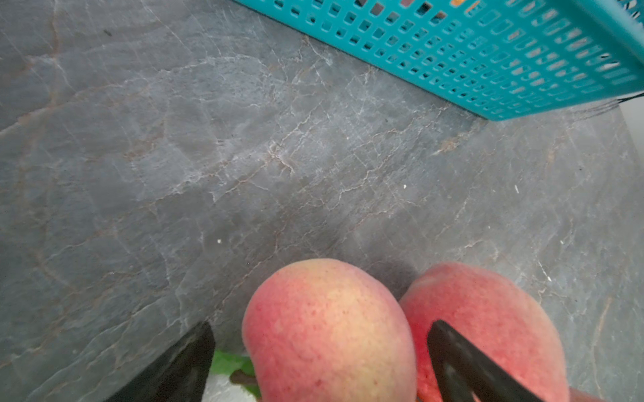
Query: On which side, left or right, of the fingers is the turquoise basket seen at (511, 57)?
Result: right
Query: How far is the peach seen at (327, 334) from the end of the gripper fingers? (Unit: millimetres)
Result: 25
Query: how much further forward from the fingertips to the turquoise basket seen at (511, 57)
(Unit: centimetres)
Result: 10.5
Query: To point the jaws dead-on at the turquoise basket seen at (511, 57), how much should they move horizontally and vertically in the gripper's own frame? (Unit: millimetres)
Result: right: 122, up: 101
